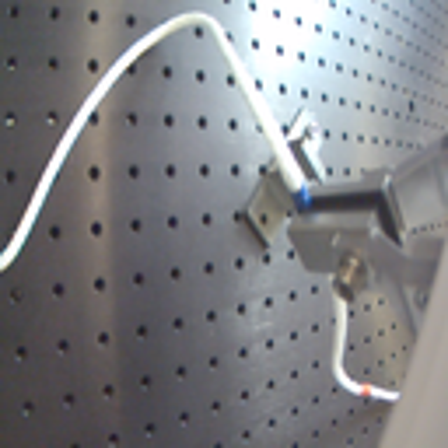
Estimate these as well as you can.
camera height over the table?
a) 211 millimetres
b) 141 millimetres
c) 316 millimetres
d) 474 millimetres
a
